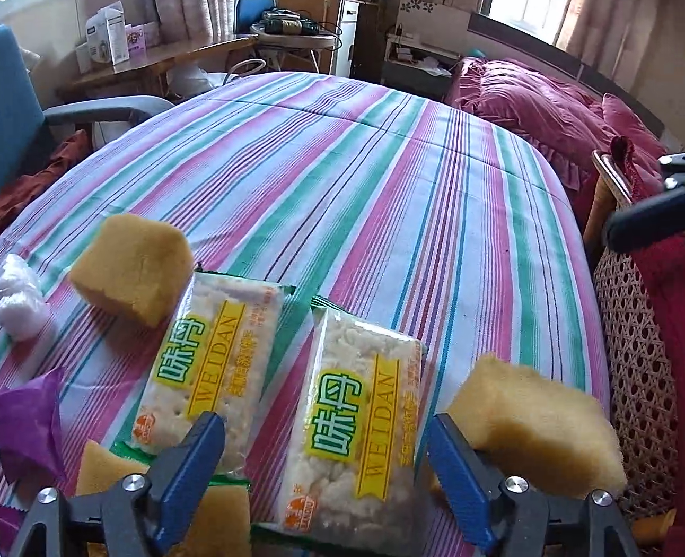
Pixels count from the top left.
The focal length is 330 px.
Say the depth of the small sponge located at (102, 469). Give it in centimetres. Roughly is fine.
7 cm
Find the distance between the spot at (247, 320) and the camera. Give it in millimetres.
149 mm
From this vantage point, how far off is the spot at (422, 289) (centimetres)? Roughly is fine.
20 cm
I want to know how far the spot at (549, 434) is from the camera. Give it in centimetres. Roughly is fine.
8 cm
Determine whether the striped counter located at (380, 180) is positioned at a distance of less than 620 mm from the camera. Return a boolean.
true
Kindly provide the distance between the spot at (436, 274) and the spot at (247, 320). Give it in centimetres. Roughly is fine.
12 cm
